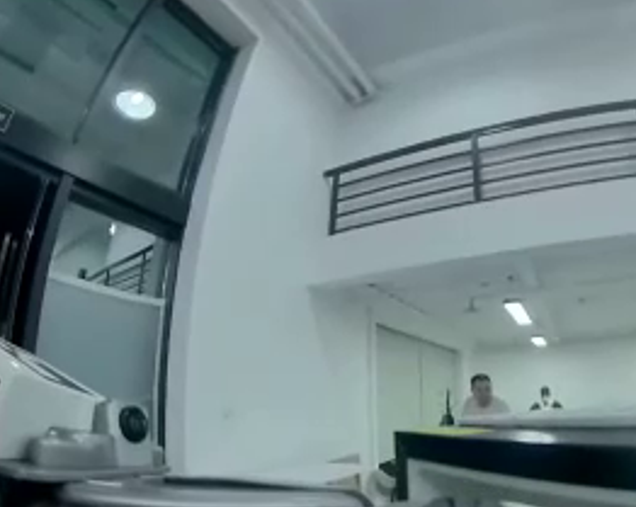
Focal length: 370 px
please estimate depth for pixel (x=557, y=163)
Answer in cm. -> Around 263.7 centimeters.
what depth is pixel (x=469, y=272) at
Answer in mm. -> Around 3661 millimeters.
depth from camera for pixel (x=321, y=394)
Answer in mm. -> Around 3430 millimeters.
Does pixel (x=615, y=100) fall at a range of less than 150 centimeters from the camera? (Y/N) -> N.
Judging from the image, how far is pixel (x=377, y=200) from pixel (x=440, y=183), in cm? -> Around 66.0 centimeters.
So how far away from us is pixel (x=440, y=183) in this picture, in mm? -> Around 3275 millimeters.
